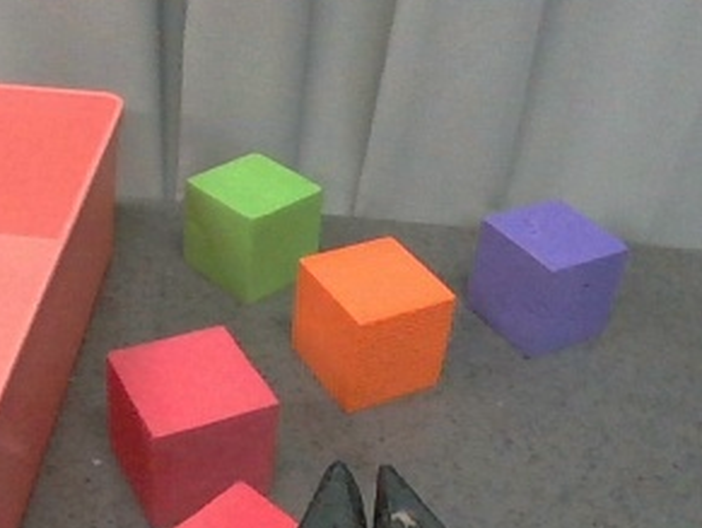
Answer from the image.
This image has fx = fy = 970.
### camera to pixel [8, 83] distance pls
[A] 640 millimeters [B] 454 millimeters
A

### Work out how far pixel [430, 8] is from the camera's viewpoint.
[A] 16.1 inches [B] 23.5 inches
B

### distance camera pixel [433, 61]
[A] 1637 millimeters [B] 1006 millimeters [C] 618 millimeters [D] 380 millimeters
C

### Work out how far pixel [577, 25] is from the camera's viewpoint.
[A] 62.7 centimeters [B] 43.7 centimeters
A

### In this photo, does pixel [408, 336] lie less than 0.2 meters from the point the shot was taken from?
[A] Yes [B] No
B

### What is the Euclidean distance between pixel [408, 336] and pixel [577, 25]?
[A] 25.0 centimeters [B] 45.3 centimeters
A

